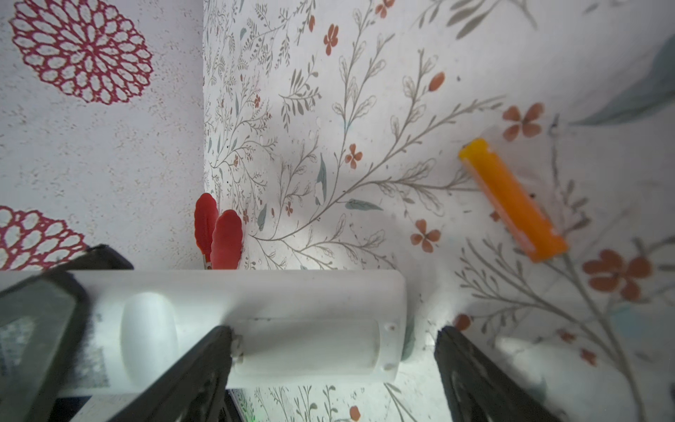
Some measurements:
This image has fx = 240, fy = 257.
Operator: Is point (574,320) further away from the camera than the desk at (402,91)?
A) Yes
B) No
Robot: B) No
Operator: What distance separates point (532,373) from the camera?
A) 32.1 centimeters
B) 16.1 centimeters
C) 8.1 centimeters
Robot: C) 8.1 centimeters
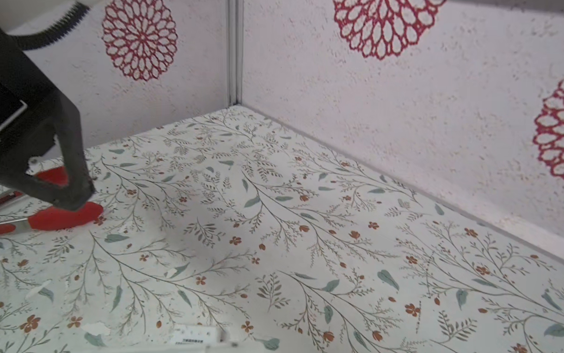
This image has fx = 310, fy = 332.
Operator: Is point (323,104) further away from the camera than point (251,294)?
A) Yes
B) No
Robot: A) Yes
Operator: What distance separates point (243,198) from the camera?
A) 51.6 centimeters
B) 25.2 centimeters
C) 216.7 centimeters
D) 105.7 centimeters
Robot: A) 51.6 centimeters
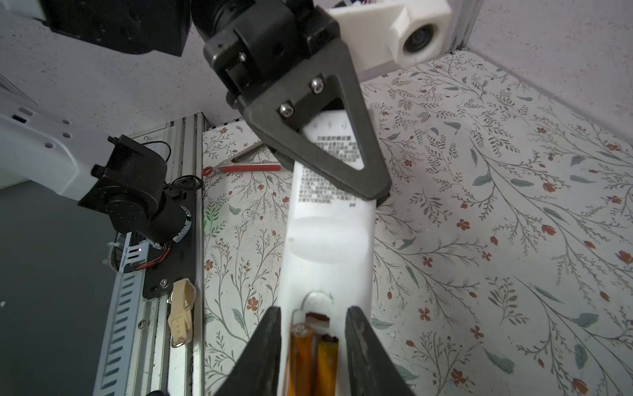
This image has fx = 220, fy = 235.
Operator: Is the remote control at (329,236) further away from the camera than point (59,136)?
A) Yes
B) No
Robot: B) No
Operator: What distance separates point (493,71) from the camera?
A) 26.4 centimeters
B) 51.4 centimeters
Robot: B) 51.4 centimeters
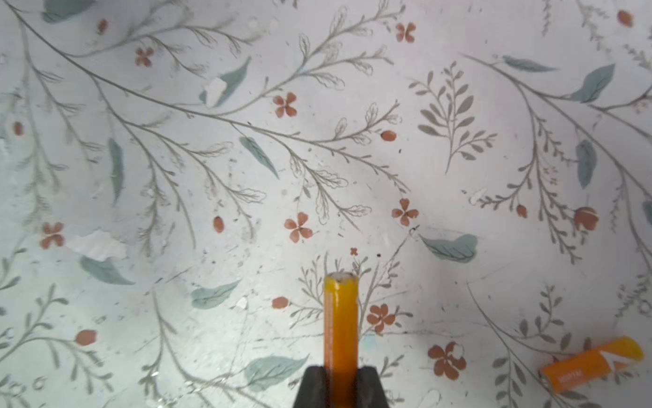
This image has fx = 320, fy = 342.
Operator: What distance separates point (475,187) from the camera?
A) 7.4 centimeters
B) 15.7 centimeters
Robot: B) 15.7 centimeters
